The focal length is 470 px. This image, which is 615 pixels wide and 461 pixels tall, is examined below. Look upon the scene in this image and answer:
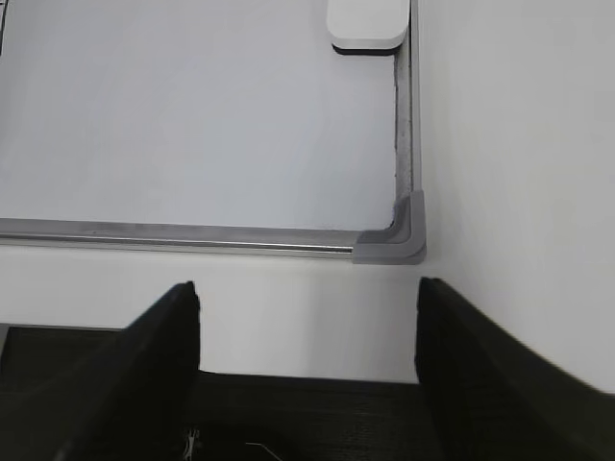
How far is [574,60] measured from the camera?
0.349m

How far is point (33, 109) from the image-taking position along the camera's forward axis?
1.231ft

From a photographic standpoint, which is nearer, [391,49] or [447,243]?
[447,243]

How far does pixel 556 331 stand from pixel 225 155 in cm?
24.6

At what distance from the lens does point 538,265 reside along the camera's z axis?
299mm

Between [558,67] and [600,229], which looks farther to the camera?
[558,67]

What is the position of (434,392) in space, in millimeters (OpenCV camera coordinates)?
(28, 41, 107)

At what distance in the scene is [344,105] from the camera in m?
0.349

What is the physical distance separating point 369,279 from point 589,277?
0.135m

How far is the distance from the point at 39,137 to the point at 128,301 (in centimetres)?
15.3

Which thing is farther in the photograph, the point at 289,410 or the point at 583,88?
the point at 289,410

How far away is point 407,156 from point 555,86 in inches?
4.82

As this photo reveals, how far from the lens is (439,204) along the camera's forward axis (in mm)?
320

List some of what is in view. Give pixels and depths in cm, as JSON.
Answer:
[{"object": "eraser", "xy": [367, 20], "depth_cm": 35.8}]

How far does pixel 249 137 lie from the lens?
13.68 inches

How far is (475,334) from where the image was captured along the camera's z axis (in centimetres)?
9.1

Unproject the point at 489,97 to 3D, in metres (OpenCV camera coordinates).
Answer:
(0.131, -0.084, 0.345)

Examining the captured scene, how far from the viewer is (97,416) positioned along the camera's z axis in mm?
66
